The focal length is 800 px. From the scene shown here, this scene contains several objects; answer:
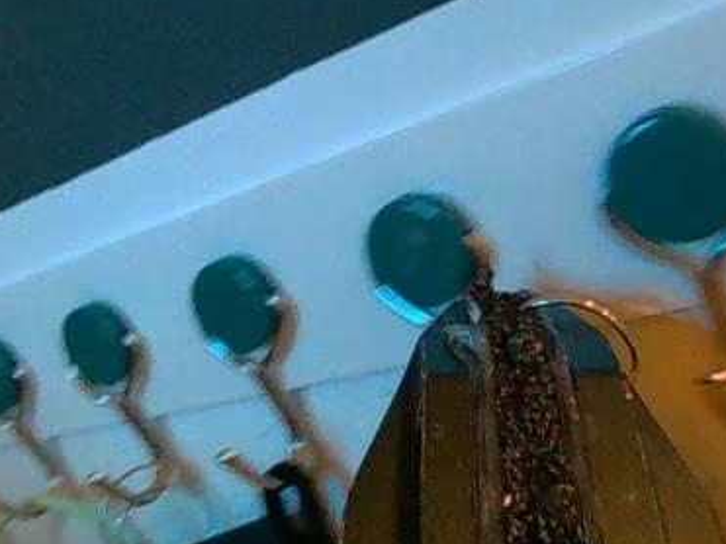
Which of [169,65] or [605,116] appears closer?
[605,116]

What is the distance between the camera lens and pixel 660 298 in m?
0.111

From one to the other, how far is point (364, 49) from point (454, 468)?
2.86 inches

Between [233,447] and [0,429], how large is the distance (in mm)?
73

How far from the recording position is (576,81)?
0.107 meters

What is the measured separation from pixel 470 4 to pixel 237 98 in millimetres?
48

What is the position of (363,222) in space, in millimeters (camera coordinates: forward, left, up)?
(133, 0, 9)

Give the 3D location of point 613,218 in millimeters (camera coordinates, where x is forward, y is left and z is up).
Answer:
(109, -36, 8)

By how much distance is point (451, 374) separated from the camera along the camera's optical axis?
89 mm

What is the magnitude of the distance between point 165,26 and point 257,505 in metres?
0.100

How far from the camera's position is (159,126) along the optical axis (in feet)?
0.498

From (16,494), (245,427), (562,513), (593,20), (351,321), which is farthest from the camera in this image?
(16,494)

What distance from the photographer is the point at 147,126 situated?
0.504ft

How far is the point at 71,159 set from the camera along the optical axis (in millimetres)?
167

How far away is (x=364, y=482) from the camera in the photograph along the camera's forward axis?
0.079 metres

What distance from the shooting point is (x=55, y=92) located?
6.45 inches

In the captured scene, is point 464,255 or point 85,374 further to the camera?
point 85,374

